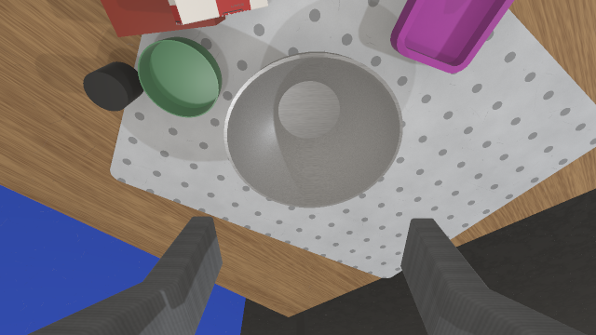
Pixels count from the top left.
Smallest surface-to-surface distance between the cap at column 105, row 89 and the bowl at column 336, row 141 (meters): 0.09
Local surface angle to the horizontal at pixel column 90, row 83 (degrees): 0
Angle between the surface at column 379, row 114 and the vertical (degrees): 27
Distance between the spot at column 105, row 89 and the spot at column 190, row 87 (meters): 0.06
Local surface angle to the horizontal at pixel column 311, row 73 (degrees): 49
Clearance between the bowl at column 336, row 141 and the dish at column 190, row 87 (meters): 0.03
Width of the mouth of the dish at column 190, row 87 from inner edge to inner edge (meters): 0.06
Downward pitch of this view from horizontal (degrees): 53
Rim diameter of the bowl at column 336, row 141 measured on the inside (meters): 0.13
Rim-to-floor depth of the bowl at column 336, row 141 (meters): 0.06
